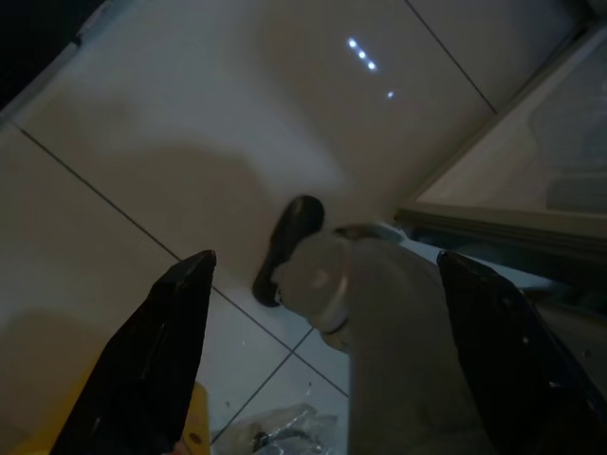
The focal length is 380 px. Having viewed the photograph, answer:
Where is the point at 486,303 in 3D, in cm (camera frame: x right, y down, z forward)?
(4.2, 1.7, 8.7)

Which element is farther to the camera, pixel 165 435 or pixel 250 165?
pixel 250 165

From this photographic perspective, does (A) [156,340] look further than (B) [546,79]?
No

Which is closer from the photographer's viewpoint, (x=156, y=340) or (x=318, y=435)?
(x=156, y=340)

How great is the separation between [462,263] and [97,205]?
1.843ft

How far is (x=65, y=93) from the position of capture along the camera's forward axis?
514 millimetres

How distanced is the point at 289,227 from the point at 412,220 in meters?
0.191

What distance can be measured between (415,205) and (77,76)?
20.57 inches

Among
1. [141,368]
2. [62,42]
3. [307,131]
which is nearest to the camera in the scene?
[141,368]

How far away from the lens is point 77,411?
0.064 metres

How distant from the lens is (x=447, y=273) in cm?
10.9

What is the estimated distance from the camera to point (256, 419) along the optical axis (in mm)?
659

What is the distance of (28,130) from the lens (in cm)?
51.1

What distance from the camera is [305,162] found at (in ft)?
2.007

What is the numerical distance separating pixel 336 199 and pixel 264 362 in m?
0.303

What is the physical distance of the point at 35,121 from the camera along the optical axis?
51.2 centimetres

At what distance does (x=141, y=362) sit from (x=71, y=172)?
561 mm

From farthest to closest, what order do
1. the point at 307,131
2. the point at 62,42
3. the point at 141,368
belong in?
the point at 307,131
the point at 62,42
the point at 141,368

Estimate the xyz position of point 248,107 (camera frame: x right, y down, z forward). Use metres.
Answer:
(-0.083, -0.184, 0.577)

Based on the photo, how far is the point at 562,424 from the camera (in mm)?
67

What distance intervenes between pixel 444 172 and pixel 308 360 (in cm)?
39.8

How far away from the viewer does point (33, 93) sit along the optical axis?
50.4 cm

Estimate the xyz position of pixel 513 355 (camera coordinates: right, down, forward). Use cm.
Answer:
(4.3, 2.6, 7.6)
